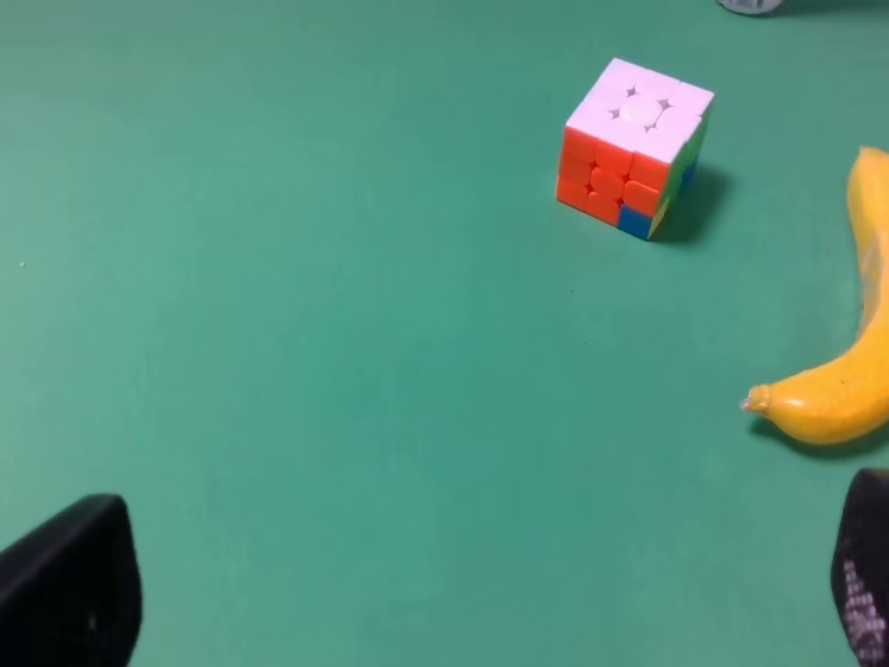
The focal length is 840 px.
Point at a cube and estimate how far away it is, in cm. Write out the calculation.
Position in the image: (634, 135)
Edges: (603, 221), (658, 74)
Span in the image = sqrt((658 - 603)^2 + (221 - 74)^2) = 157 px
True span: about 7.8 cm
Depth = focal length * true span / span in the image = 840 * 7.8 / 157 = 41.7 cm
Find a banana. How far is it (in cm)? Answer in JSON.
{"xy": [828, 403], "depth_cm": 36.1}
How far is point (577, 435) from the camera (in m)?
0.382
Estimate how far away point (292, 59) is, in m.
0.519
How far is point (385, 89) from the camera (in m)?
0.505
